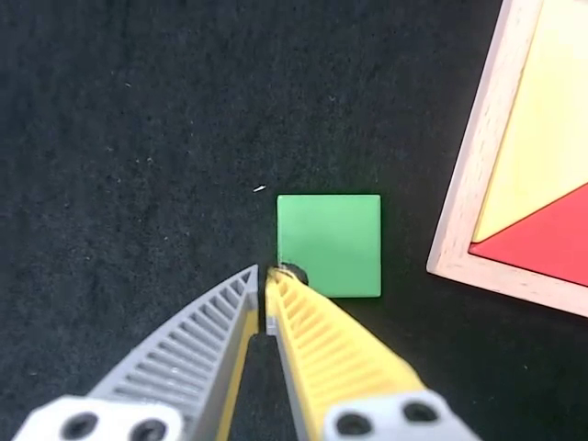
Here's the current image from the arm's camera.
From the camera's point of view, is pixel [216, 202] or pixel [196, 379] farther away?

My answer is pixel [216, 202].

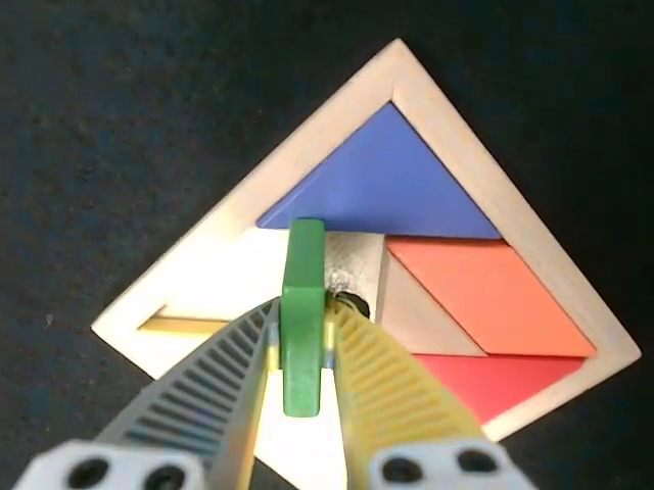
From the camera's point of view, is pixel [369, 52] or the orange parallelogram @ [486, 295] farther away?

My answer is the orange parallelogram @ [486, 295].

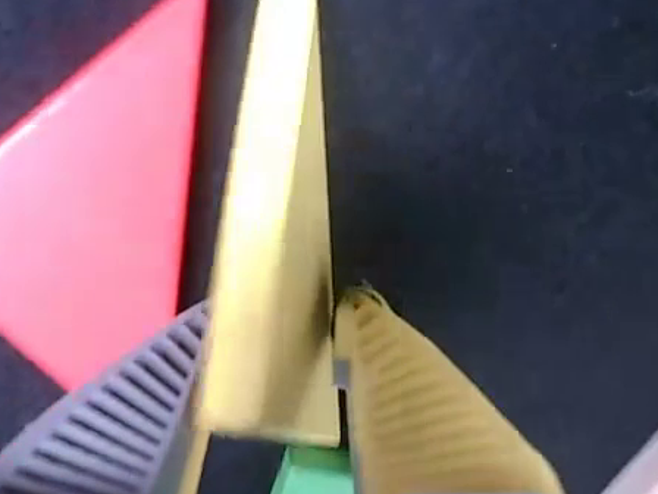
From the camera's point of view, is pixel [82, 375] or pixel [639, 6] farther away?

My answer is pixel [82, 375].

